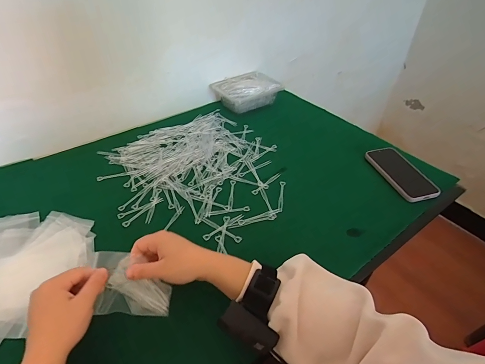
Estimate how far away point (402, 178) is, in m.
0.627
